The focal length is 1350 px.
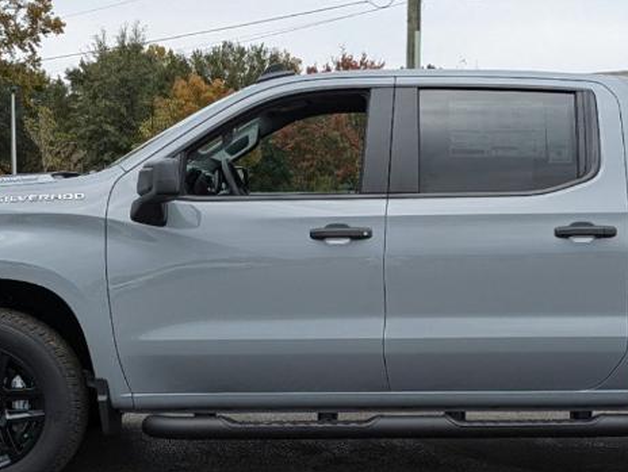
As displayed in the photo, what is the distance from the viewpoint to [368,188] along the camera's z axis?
6.36 m

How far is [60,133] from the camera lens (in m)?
68.9

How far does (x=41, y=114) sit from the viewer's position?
59030mm

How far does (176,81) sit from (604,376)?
62176 mm

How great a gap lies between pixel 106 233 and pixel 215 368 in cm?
81

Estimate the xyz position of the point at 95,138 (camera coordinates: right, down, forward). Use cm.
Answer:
(-1115, -494, 7140)

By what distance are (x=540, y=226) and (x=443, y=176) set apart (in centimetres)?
53

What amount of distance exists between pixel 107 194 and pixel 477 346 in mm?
1860

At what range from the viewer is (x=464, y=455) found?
748 centimetres

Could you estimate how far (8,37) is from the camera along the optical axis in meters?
55.8

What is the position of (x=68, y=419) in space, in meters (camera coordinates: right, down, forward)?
(-1.14, 0.86, 6.35)

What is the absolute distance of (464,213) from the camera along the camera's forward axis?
6217 millimetres

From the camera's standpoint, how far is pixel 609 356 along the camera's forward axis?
614cm

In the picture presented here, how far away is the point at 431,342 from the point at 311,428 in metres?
0.68

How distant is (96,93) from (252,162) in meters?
66.8

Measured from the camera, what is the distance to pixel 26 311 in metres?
6.77

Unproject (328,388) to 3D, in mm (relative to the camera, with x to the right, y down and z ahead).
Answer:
(65, 714, 6294)

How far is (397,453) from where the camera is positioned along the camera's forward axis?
7.54 m
